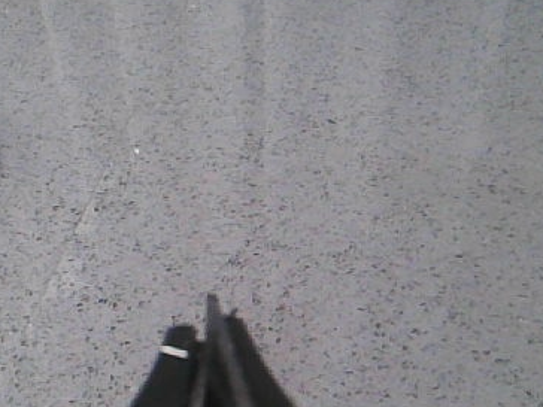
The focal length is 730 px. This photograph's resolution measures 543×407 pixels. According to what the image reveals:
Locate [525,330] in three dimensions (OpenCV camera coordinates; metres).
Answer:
(0.105, 0.052, 0.323)

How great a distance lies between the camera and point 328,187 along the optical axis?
39.7 cm

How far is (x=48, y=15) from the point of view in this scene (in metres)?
0.565

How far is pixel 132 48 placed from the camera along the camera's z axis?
1.712ft

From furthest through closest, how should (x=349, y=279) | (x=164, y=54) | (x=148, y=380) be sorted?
1. (x=164, y=54)
2. (x=349, y=279)
3. (x=148, y=380)

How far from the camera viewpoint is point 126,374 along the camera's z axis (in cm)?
29.8

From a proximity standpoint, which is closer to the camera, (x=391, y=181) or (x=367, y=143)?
(x=391, y=181)

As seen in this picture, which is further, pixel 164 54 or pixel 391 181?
pixel 164 54

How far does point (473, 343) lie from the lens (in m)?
0.316

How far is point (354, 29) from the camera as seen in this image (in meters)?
0.545

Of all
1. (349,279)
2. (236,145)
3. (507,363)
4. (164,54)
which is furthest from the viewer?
(164,54)

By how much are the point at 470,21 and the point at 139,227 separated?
31.6cm

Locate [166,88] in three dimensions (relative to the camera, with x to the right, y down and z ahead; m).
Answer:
(-0.069, -0.076, 0.476)

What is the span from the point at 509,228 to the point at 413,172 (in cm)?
5.9

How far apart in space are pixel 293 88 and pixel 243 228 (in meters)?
0.141

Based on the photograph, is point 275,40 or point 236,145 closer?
point 236,145

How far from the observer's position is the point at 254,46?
1.713 feet

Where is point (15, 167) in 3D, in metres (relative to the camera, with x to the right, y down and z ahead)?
(-0.146, -0.020, 0.407)

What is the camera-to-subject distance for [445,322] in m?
0.325

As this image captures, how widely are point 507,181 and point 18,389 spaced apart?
10.48 inches

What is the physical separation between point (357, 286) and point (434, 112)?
0.524ft

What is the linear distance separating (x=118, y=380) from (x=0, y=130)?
0.210m

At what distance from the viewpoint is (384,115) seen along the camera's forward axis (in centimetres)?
45.2
